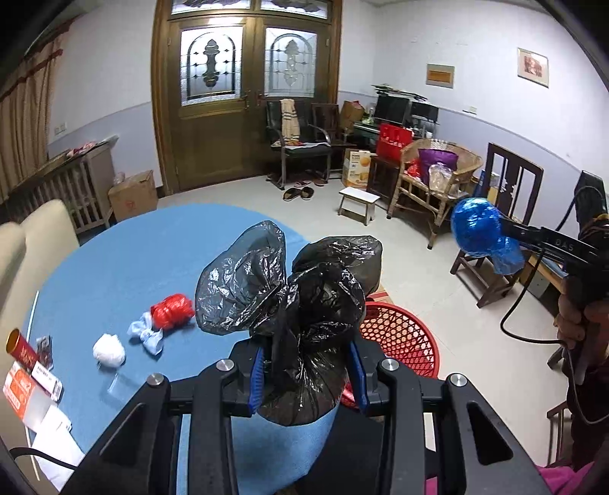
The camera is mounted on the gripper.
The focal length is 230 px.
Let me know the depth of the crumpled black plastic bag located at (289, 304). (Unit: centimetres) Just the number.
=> 9.8
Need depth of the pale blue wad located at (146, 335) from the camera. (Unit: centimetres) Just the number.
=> 30.3
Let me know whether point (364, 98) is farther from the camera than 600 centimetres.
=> No
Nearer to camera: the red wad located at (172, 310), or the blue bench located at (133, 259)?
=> red wad
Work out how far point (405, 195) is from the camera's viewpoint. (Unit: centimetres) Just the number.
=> 184.6
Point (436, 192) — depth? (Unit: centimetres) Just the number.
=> 145.2
